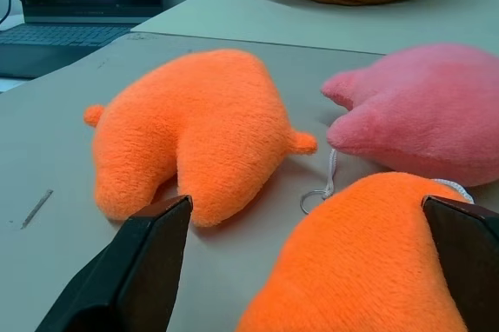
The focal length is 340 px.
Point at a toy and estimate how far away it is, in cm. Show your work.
Location: (204, 117)
Opposite edges: (95, 199), (278, 93)
Span in the image = sqrt((278 - 95)**2 + (199 - 93)**2) = 211 px
True span ~ 9.9 cm
Depth = focal length * true span / span in the image = 340 * 9.9 / 211 = 16.0 cm
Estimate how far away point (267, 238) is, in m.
0.146
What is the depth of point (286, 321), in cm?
8.7
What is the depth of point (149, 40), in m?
0.350
